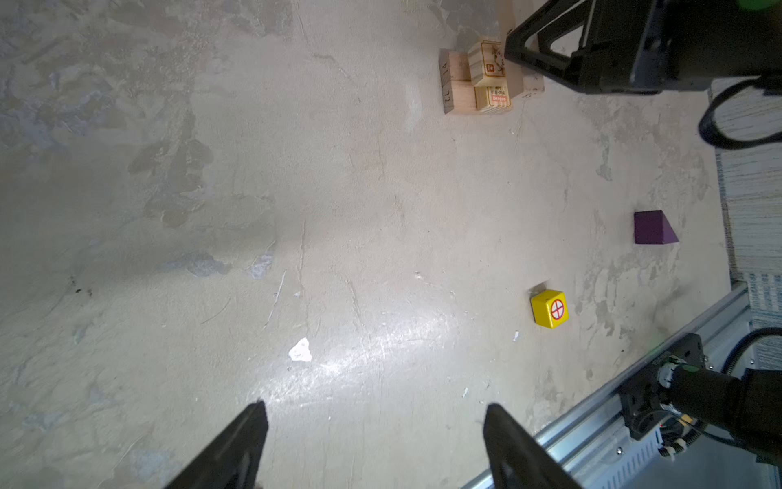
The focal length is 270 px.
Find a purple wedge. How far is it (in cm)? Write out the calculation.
Location: (654, 228)
Edge pixels: (655, 210), (656, 244)
Size in the image = √((656 - 655)² + (244 - 210)²) = 34 px
Real size ≈ 4.2 cm
Distance from the camera = focal length × real size / size in the image = 270 × 4.2 / 34 = 33.4 cm
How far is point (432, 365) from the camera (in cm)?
25.8
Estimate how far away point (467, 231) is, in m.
0.276
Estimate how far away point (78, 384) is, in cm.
16.7
